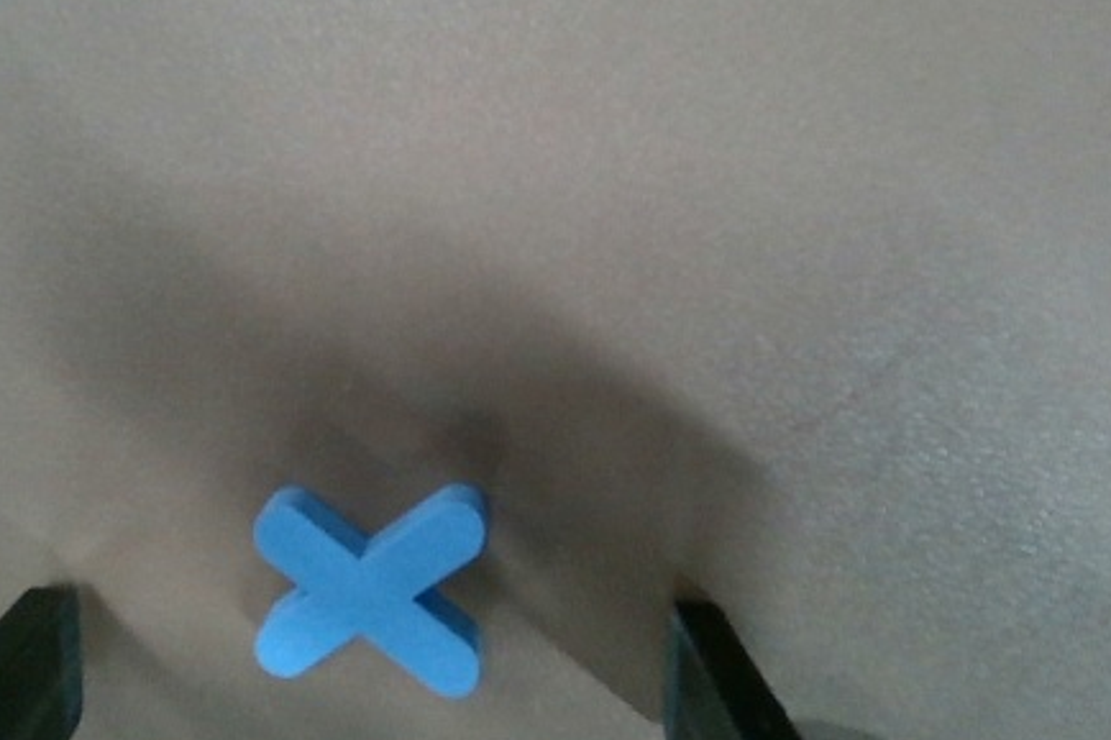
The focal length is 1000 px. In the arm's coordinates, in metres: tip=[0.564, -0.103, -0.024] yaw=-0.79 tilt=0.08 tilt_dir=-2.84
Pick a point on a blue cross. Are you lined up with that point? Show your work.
Blue cross: pixel (362, 587)
Where the gripper would land: (373, 642)
Gap right in the image ~ 0.002 m
Gap up in the image ~ 0.022 m
Image right, in the arm's axes = (cos(yaw), sin(yaw)) = (cos(-0.79), sin(-0.79)) = (0.704, -0.710)
Image up, in the arm's axes = (-sin(yaw), cos(yaw)) = (0.710, 0.704)
Move = gap right * image right + gap up * image up = 0.002 * (0.704, -0.710) + 0.022 * (0.710, 0.704) = (0.017, 0.014) m
Target = tip + move = (0.564, -0.103) + (0.017, 0.014) = (0.581, -0.089) m
Distance to move = sqrt(0.017**2 + 0.014**2) = 0.022 m
Lined up (within 0.02 m)? 0.022 >= 0.02, so no
